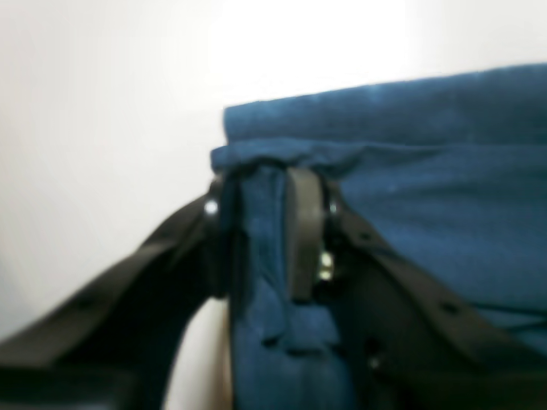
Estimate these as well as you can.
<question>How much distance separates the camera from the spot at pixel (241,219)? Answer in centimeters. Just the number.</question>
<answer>11.8</answer>
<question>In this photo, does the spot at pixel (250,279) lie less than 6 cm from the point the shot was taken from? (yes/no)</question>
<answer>no</answer>
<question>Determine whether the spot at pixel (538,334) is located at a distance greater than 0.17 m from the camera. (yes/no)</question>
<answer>no</answer>
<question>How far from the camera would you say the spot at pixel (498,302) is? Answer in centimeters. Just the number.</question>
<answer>10.5</answer>
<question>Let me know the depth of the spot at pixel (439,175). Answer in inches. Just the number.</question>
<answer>4.3</answer>
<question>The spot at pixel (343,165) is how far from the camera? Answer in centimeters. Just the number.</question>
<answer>11.4</answer>
